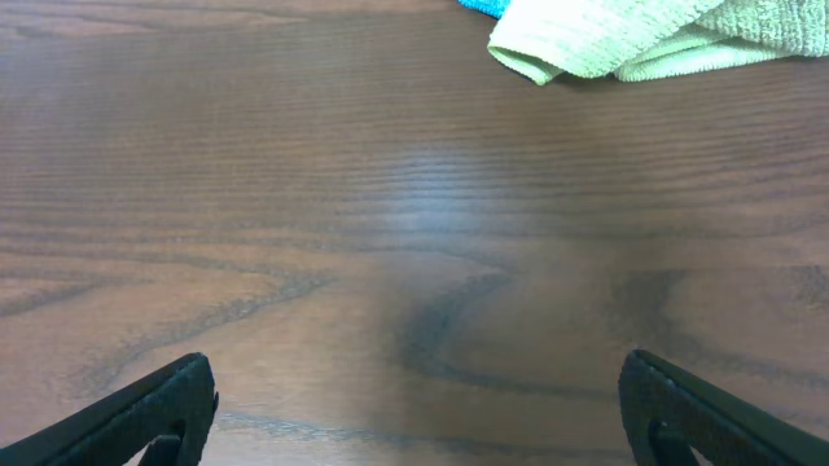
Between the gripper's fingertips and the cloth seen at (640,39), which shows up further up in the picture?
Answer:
the cloth seen at (640,39)
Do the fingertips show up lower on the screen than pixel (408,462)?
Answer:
no
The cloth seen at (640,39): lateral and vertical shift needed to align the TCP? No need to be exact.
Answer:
right 12 centimeters; up 7 centimeters
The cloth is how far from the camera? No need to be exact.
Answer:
~21 centimeters
